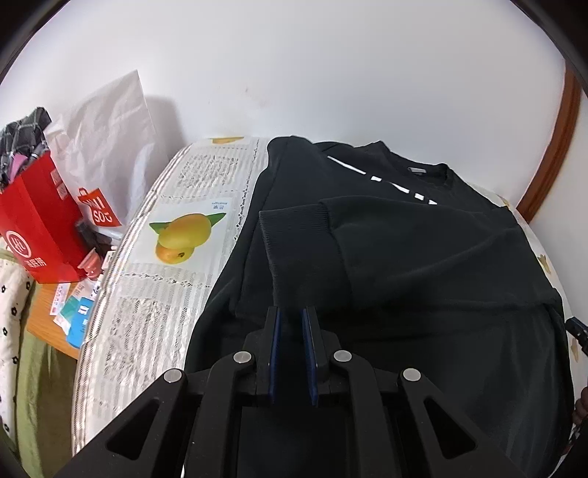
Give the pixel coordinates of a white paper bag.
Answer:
[107, 143]

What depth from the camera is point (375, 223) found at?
0.204 metres

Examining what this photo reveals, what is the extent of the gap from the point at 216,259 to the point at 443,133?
1.614 feet

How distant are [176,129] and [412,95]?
0.448m

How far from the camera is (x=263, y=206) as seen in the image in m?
0.212

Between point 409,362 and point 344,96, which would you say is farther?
point 344,96

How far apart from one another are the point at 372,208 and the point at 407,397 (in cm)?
18.9

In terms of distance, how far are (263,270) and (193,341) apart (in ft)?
0.234

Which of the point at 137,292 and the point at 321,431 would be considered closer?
the point at 321,431

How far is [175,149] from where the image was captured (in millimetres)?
375

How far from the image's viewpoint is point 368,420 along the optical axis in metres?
0.046

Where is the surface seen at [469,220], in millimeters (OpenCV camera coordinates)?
(262, -51, 256)

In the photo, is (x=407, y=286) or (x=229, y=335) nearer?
(x=229, y=335)

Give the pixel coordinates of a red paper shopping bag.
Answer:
[33,235]

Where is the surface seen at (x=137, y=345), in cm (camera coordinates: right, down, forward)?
(-11.9, 7.0, 13.8)

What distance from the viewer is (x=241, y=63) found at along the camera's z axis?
0.871 feet

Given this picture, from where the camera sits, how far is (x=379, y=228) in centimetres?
20.0

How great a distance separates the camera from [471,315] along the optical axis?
0.548 ft

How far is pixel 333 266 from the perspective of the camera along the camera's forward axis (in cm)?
16.2
